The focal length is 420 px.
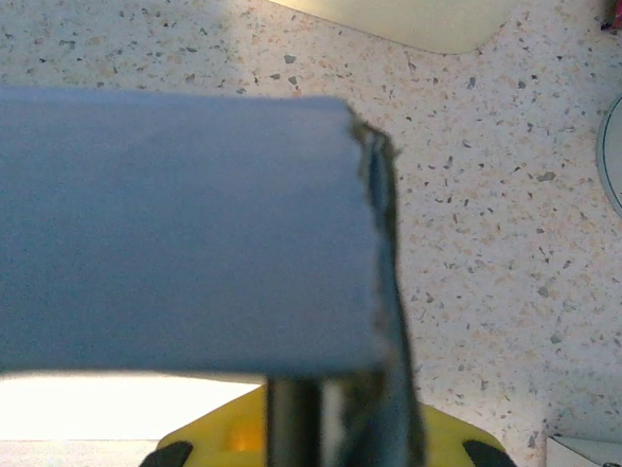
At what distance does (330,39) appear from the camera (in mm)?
163

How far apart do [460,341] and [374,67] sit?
0.108m

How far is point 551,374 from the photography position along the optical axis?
0.144m

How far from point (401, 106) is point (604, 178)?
0.083 metres

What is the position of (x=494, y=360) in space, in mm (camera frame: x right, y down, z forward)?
(65, 45, 145)

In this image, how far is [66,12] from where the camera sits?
0.161m

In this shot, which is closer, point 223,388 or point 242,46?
point 223,388

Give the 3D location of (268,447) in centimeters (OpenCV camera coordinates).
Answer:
(-0.7, 3.7, 7.0)

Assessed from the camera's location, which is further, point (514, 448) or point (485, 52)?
point (485, 52)

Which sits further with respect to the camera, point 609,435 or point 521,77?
point 521,77

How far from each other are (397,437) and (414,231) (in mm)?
92

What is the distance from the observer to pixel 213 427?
6.7cm

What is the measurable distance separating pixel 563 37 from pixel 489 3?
0.055m

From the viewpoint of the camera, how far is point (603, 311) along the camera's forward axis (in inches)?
5.86

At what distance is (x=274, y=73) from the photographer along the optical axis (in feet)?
0.525

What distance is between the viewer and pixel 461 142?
0.158m

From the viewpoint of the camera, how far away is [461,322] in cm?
14.7

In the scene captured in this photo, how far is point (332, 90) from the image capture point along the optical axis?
16.0 centimetres

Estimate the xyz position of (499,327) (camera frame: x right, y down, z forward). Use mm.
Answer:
(68, 34, 147)

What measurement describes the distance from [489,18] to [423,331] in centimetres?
11.3

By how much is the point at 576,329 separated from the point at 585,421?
3.2cm
